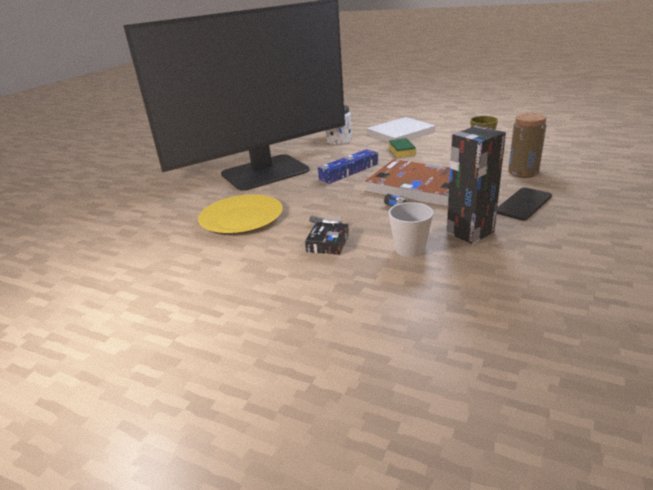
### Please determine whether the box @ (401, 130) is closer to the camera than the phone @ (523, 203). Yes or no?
no

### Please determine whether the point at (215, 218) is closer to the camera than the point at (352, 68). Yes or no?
yes

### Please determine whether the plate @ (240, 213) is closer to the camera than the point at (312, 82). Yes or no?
yes

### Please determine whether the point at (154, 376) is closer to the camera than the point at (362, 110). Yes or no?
yes

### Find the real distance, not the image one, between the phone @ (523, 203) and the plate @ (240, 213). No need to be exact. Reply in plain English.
I get 65 cm.

